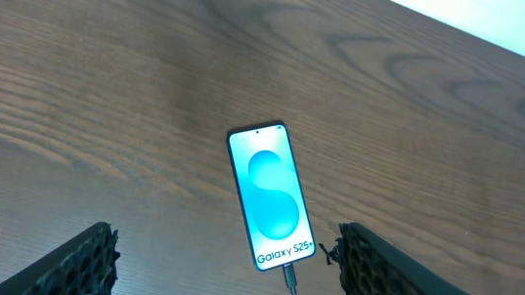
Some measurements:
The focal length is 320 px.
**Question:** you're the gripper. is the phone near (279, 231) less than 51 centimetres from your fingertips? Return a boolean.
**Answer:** True

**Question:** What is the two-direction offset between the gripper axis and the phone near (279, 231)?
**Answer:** Right: 6.1 centimetres and down: 18.8 centimetres

